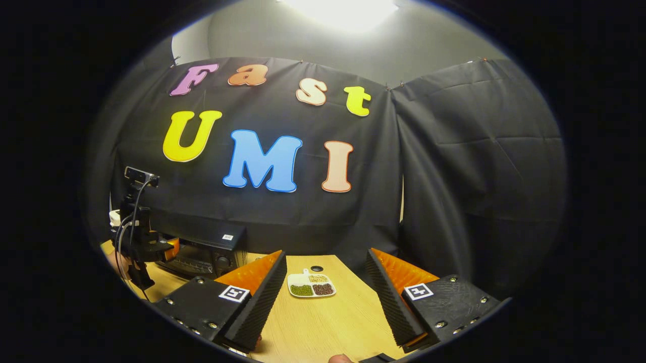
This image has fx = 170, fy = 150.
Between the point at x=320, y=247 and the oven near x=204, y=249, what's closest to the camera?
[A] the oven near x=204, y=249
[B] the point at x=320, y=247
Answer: A
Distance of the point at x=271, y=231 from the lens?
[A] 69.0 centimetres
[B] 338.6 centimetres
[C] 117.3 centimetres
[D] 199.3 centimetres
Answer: A
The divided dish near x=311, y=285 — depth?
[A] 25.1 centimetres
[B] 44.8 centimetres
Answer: B
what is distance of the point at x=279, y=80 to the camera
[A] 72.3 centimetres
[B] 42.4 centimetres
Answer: A
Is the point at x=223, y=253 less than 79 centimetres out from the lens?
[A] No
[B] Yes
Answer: B
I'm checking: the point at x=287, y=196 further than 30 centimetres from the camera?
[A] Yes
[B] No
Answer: A
